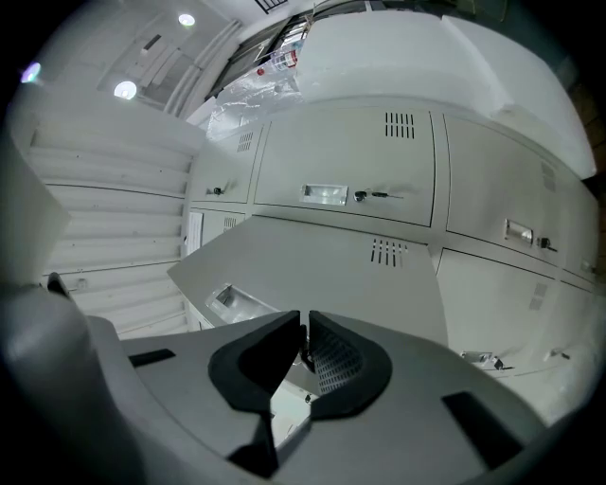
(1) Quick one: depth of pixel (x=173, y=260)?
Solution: 132.2 cm, roughly.
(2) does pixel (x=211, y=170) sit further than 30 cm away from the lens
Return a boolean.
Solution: true
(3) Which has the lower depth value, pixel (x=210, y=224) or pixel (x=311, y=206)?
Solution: It's pixel (x=311, y=206).
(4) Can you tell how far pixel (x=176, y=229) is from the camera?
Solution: It's about 129.5 cm away.
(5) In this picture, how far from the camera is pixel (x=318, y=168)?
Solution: Roughly 29.8 cm from the viewpoint.
